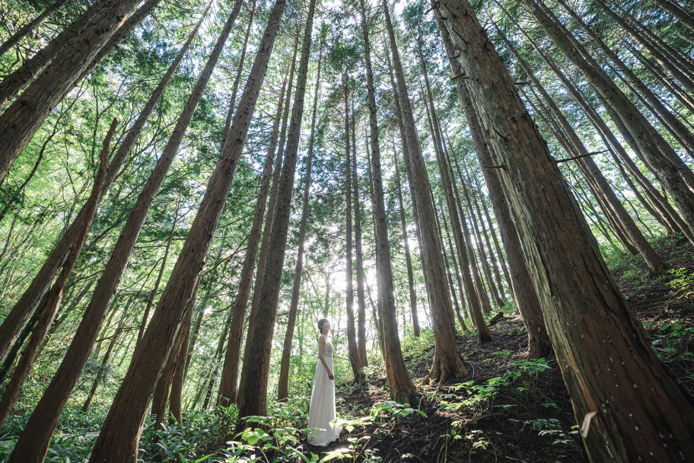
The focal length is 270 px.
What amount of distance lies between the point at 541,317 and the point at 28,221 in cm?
1171

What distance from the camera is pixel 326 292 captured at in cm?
1976

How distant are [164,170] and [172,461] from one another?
4985mm

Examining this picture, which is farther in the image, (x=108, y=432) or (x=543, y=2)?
(x=543, y=2)

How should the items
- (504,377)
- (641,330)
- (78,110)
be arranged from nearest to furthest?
(641,330), (504,377), (78,110)

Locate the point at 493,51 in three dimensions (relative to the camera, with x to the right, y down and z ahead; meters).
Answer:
(1.61, -2.01, 2.98)

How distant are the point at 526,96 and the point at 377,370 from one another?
12.9 metres

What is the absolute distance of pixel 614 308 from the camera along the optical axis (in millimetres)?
1929

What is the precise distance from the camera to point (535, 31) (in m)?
10.8

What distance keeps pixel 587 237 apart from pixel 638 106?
18782mm

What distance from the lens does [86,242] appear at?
24.0ft

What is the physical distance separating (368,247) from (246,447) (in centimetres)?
1518

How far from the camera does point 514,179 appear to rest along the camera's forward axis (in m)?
2.49

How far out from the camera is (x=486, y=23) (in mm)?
3375

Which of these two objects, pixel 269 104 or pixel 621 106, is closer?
pixel 621 106

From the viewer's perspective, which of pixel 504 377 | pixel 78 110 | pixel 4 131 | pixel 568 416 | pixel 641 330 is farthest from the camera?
pixel 78 110

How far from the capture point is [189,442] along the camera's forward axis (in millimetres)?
3985

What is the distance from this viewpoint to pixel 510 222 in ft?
18.8

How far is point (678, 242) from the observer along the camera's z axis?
8.11 meters

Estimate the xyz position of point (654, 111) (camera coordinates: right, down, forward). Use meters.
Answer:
(11.70, -4.64, 10.58)

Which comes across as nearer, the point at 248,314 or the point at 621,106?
the point at 621,106

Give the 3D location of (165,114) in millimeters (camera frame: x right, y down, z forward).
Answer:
(-6074, -3921, 8607)

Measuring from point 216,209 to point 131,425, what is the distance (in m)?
2.35
